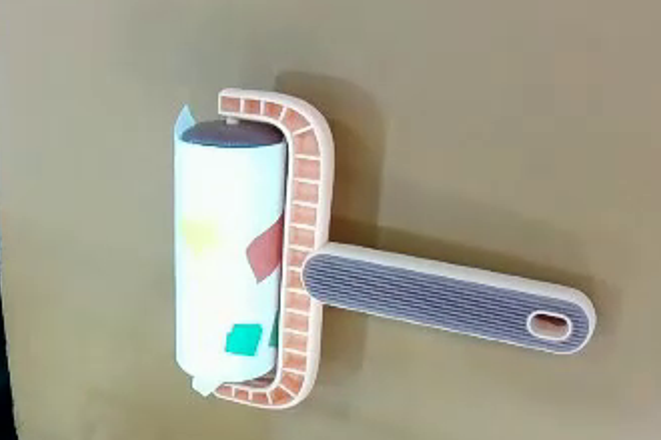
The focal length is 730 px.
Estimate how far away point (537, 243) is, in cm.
25.6
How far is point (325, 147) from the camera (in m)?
0.27
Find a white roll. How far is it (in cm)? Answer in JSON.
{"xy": [229, 171], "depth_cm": 26.2}
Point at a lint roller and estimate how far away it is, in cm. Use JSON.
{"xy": [317, 275], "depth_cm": 28.2}
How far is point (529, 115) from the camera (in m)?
0.24
